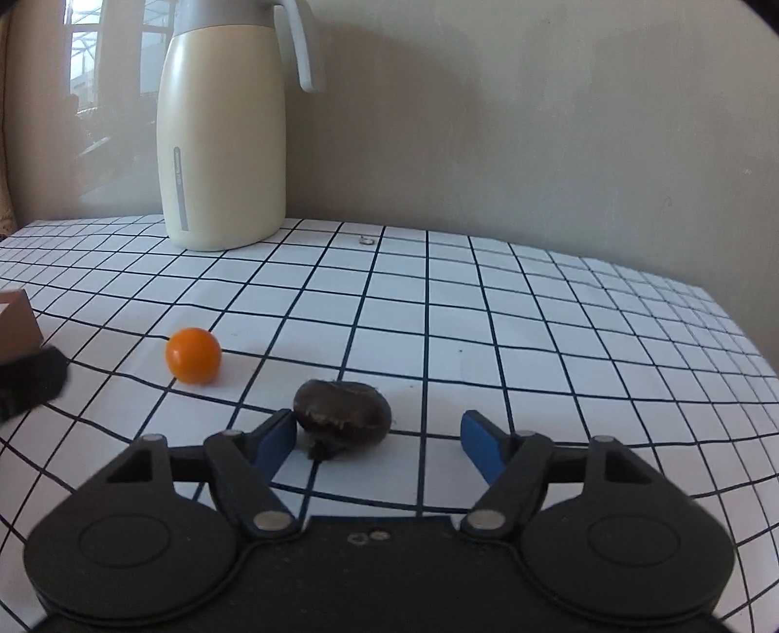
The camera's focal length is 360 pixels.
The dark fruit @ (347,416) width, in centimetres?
Around 3.7cm across.
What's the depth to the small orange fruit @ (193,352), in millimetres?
The depth is 169mm.
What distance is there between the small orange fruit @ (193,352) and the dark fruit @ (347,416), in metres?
I get 0.090m.
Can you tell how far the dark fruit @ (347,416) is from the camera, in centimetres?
Roughly 14.2cm from the viewpoint.
